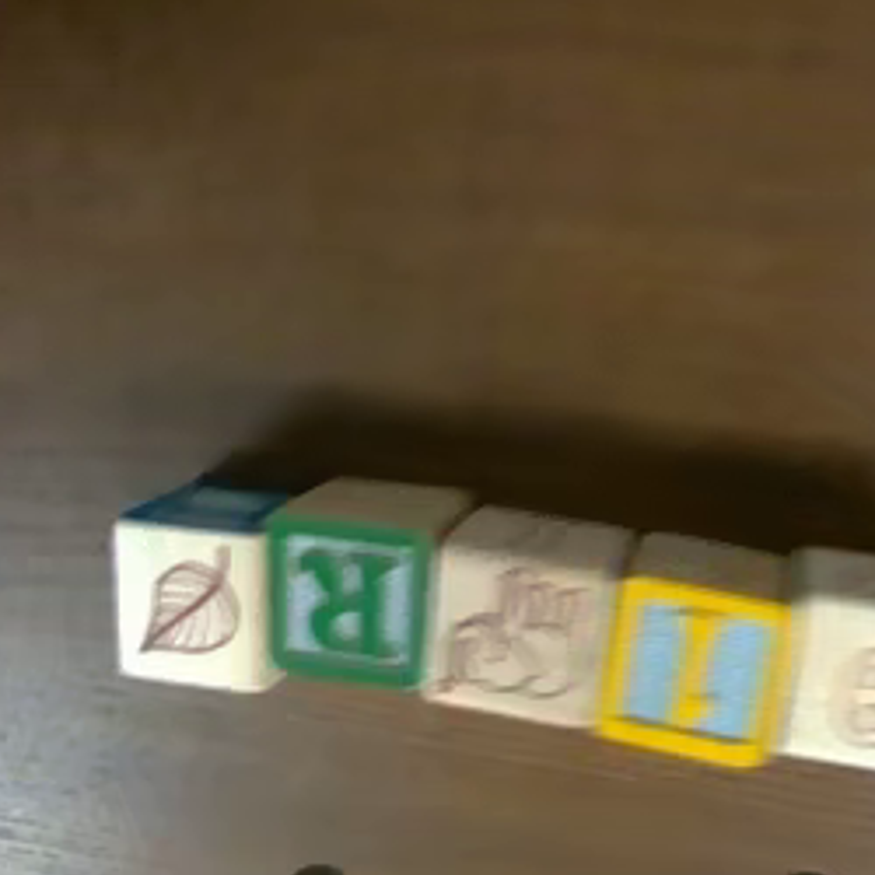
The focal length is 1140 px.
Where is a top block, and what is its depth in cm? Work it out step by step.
Position in the image: (351, 533)
Opposite edges: (272, 570), (428, 589)
Apparent span = √((428 - 272)² + (589 - 570)²) = 157 px
True span ≈ 2.9 cm
Depth = focal length · true span / apparent span = 1140 · 2.9 / 157 = 21.1 cm
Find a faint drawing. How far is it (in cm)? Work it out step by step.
Position in the image: (197, 607)
Opposite edges: (190, 561), (190, 652)
Apparent span = 652 - 561 = 91 px
True span ≈ 1.7 cm
Depth = focal length · true span / apparent span = 1140 · 1.7 / 91 = 21.3 cm
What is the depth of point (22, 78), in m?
0.222
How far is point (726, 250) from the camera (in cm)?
20.5
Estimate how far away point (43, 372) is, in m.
0.235
